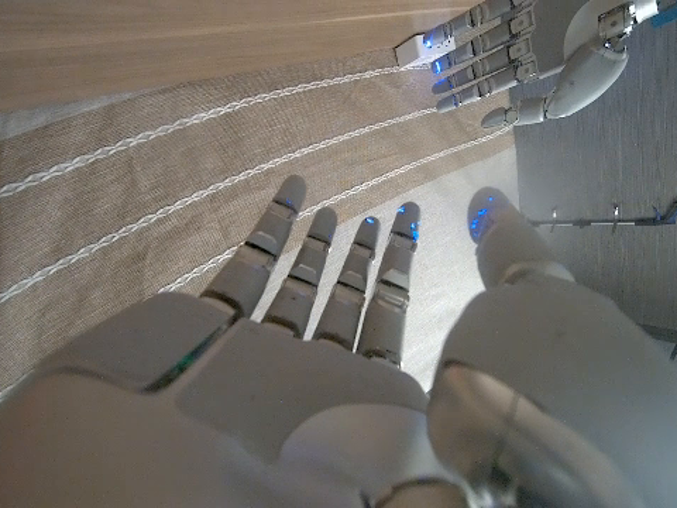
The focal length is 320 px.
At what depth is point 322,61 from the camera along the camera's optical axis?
650mm

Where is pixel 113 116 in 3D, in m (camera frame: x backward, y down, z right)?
(-0.499, -0.189, -0.334)

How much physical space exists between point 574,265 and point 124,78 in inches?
83.14

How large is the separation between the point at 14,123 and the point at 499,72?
61.0 centimetres

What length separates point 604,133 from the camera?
144.2 centimetres

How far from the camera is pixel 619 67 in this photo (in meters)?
0.26

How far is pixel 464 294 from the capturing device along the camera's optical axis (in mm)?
887

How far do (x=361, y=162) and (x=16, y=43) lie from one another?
520 mm

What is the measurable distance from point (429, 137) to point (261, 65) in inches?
16.81

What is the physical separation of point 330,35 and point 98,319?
563 mm

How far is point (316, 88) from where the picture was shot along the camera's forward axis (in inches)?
25.49

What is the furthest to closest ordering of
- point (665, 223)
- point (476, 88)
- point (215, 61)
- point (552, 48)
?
point (665, 223), point (215, 61), point (476, 88), point (552, 48)

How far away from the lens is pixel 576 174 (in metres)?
1.58

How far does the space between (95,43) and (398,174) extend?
1.848ft

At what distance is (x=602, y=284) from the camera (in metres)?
1.66

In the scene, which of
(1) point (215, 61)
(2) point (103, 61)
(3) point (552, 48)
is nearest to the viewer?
(3) point (552, 48)

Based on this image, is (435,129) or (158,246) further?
(435,129)

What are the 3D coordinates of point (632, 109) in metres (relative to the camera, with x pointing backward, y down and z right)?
(-1.340, -0.589, 1.300)

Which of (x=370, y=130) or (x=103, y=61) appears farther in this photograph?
(x=370, y=130)

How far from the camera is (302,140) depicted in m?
0.64

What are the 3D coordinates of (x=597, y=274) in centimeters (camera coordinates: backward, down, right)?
(-166.5, 10.5, 143.7)

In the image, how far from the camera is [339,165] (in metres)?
0.68

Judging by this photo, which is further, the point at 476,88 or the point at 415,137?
the point at 415,137
